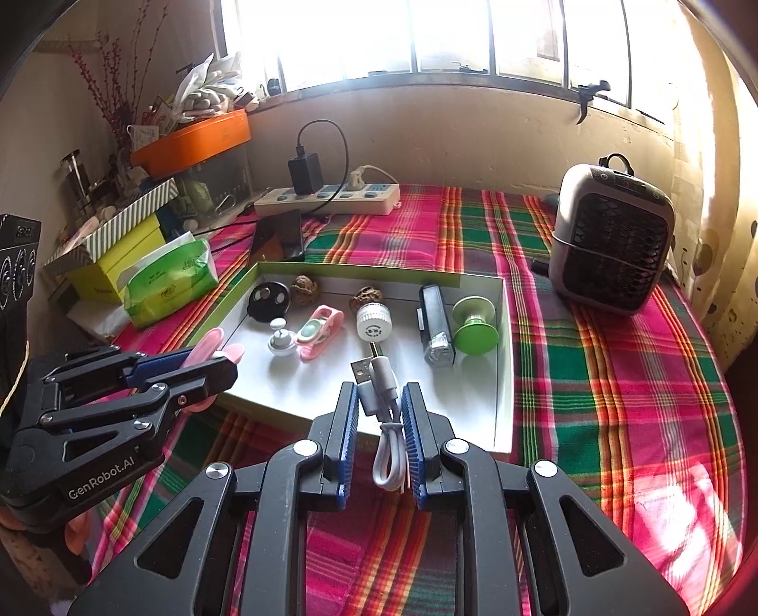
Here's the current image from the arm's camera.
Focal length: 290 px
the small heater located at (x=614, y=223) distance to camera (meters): 0.171
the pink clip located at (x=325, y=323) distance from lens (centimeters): 22.8
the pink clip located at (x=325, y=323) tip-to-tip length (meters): 0.048
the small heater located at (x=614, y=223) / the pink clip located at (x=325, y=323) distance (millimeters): 256
